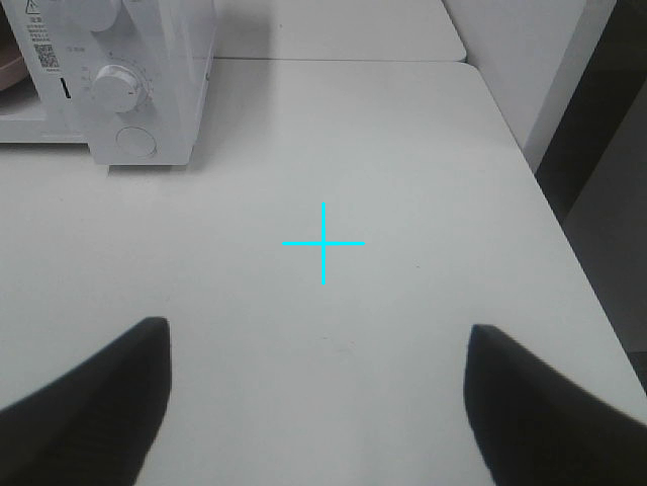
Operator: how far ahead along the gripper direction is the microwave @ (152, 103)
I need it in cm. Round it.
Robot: ~36 centimetres.
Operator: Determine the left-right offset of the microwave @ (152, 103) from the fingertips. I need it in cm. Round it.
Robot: 14 centimetres left.
